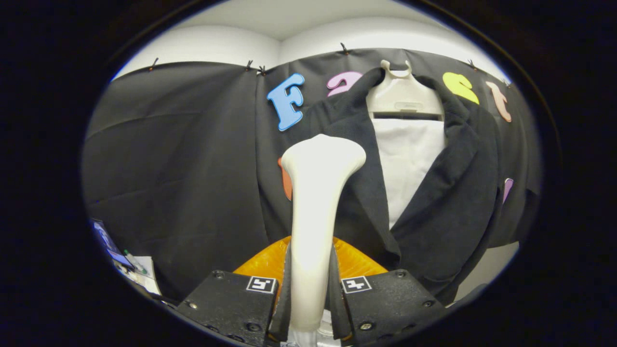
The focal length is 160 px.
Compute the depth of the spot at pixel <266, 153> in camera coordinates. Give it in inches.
The depth is 35.0 inches.
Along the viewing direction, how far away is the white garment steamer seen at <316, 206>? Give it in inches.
Depth: 4.8 inches.
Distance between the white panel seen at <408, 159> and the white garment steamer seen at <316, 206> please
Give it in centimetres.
I get 17.5 centimetres.
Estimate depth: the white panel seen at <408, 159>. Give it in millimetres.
That's 205 millimetres.
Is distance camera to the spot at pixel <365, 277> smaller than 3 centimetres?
no
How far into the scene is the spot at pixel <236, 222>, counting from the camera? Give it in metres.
0.801 metres from the camera.
